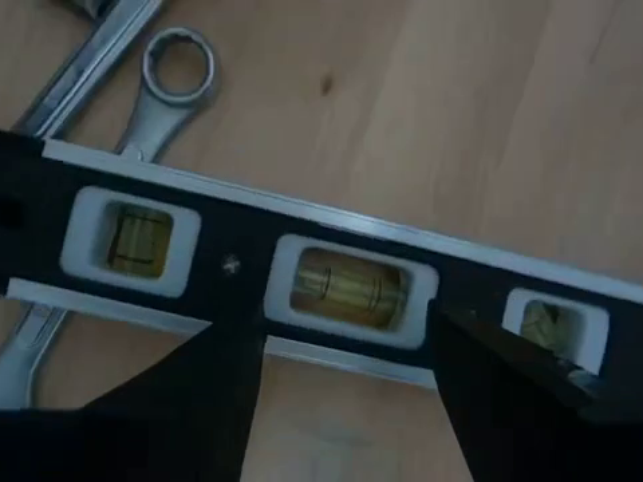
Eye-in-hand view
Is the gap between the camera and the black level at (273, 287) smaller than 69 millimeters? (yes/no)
no

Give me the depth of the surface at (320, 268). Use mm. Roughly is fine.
Approximately 111 millimeters.

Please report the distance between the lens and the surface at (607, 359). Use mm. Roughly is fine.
About 120 millimeters.

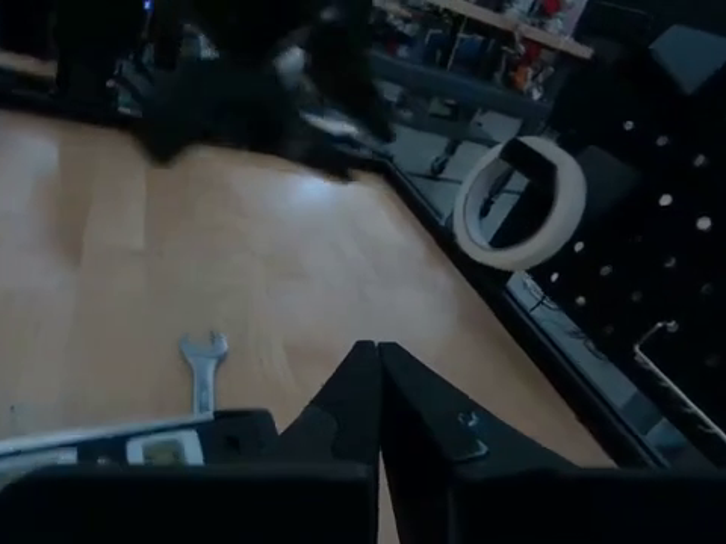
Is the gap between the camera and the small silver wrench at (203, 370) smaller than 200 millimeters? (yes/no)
no

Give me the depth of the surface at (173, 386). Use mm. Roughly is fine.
Approximately 269 millimeters.

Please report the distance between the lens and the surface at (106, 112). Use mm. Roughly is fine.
About 504 millimeters.

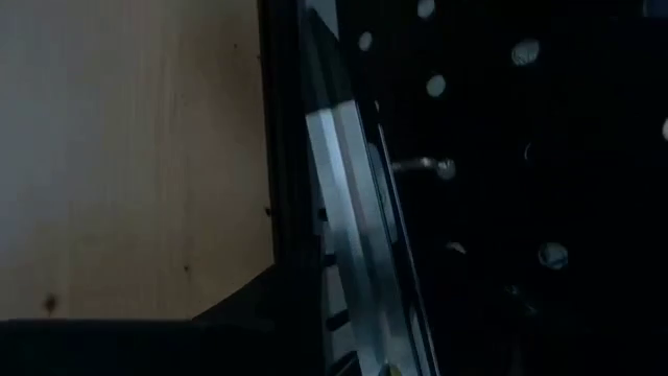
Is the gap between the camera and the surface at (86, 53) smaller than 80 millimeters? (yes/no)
no

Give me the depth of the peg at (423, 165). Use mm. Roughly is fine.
Approximately 135 millimeters.

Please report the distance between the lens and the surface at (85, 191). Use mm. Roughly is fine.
About 133 millimeters.

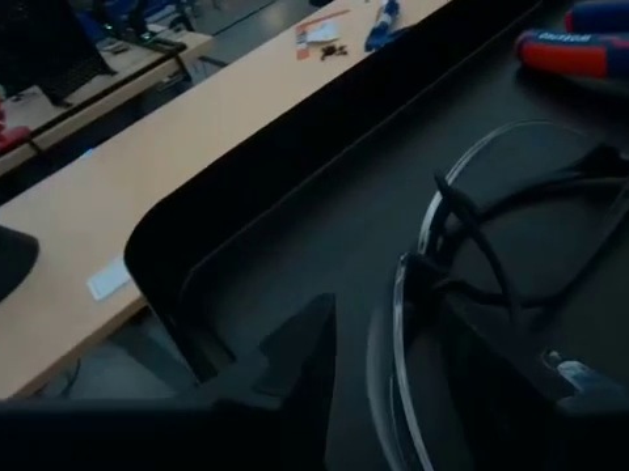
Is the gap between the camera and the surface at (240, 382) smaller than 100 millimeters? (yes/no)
yes

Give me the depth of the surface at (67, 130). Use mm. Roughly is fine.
Approximately 1240 millimeters.

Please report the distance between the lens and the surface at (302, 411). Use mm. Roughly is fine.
About 66 millimeters.

